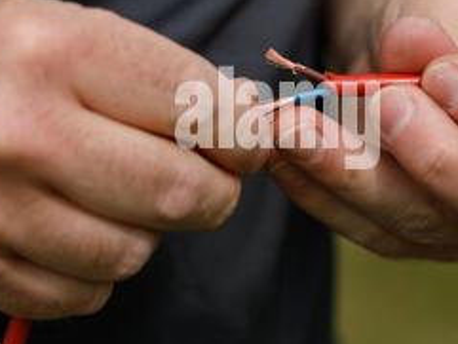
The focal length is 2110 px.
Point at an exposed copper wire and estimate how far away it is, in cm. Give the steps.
Position in the image: (293, 65)
Edges: (267, 54), (324, 80)
Size in pixels = √((324 - 267)² + (80 - 54)²) = 63 px
Actual size ≈ 1.8 cm
Depth = focal length × actual size / size in pixels = 2110 × 1.8 / 63 = 60.3 cm
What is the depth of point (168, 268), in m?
0.664
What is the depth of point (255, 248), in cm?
68.7
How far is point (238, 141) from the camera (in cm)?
55.8
